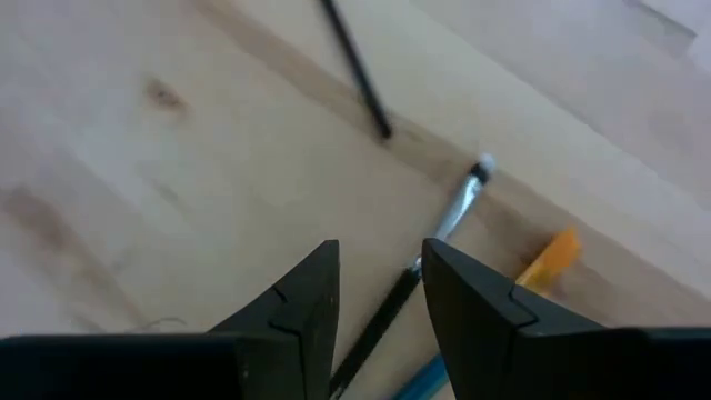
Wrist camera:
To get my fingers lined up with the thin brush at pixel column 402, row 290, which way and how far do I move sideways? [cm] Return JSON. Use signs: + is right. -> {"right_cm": 0.6}
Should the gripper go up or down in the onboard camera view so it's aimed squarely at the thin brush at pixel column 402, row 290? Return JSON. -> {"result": "down"}
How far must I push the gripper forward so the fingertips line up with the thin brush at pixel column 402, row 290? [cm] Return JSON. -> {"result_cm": 1.4}
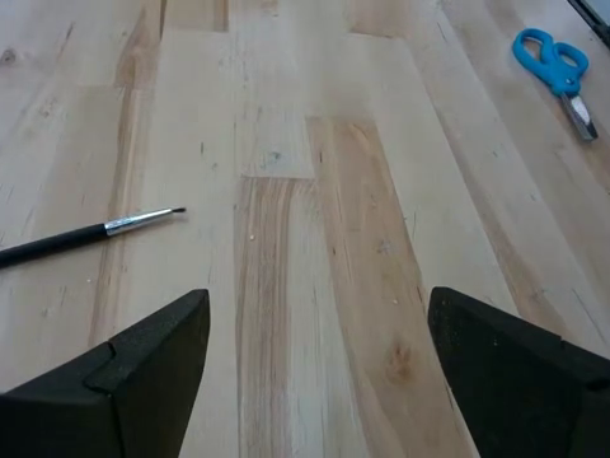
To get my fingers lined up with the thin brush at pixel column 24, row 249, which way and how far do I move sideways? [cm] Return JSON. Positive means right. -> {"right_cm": -11.5}
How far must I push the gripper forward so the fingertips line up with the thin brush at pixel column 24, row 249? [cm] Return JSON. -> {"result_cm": 5.6}
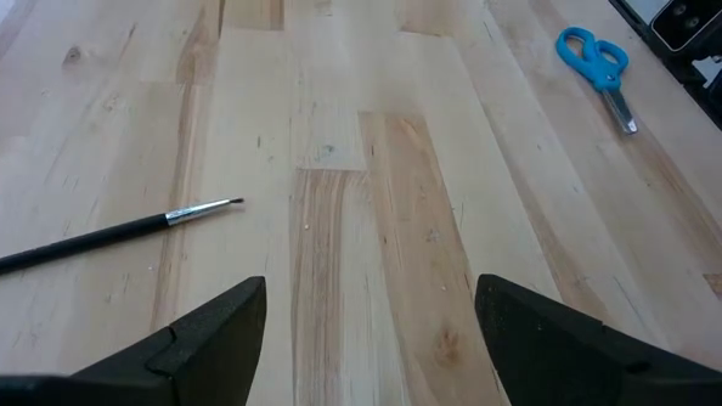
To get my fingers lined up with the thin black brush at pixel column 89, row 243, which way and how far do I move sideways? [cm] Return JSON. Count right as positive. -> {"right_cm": -11.5}
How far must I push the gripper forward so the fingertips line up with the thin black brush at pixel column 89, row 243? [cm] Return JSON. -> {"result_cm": 5.5}
